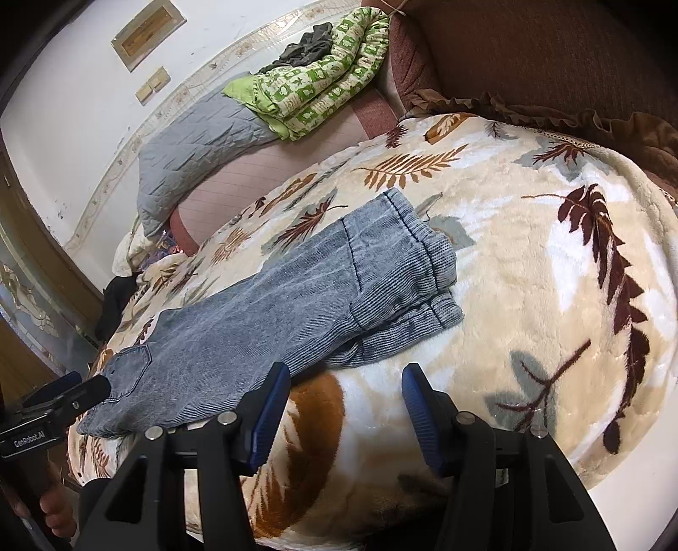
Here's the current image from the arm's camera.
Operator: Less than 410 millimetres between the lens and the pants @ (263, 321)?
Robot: Yes.
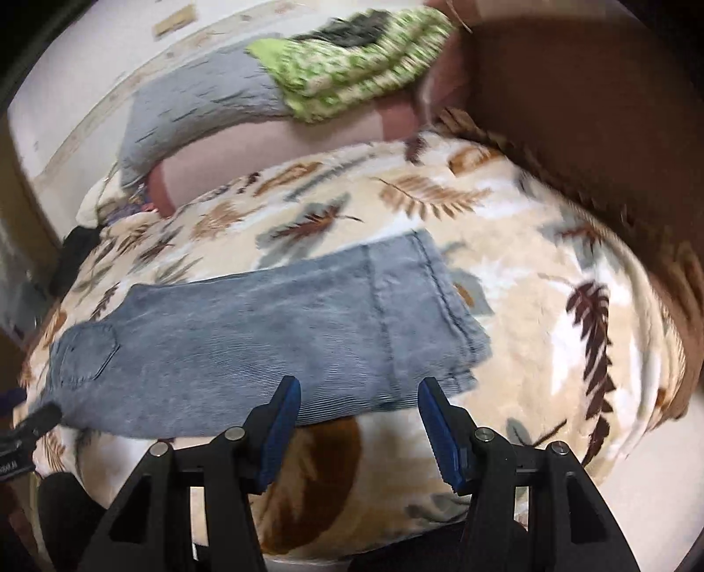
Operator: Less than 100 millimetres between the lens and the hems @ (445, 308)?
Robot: No.
